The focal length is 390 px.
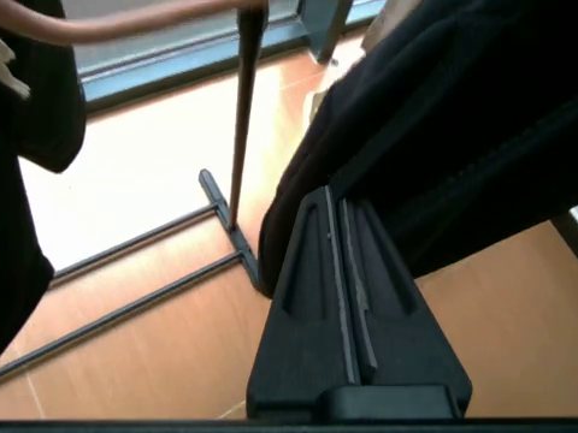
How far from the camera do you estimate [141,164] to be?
1.197 m

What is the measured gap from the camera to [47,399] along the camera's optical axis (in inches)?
36.34

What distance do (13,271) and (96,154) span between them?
844 mm

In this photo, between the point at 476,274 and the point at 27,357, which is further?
the point at 476,274

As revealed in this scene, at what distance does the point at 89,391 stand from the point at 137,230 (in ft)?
1.379

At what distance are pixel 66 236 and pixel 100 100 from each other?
426mm

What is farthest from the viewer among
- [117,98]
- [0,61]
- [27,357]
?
[117,98]

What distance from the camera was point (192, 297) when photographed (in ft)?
3.535

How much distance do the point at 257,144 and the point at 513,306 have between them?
982 mm

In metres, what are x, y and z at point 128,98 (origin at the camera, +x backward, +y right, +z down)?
(-1.249, -0.505, -0.375)

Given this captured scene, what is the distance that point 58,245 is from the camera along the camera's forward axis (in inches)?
41.85

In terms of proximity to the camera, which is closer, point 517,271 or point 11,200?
point 11,200

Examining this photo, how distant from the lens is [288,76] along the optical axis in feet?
4.674

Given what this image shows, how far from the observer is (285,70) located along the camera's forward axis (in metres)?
1.431

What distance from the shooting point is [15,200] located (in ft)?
1.337

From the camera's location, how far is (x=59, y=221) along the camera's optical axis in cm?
108.9

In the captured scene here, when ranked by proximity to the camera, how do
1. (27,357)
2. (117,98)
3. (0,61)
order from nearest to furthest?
1. (0,61)
2. (27,357)
3. (117,98)

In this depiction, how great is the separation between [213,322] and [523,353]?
93.6cm

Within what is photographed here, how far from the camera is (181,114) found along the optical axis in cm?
128.5

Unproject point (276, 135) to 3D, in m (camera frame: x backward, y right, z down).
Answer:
(-1.327, -0.041, -0.276)

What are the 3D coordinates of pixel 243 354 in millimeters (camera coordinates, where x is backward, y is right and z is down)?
(-1043, -118, 366)

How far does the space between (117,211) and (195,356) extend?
18.27 inches
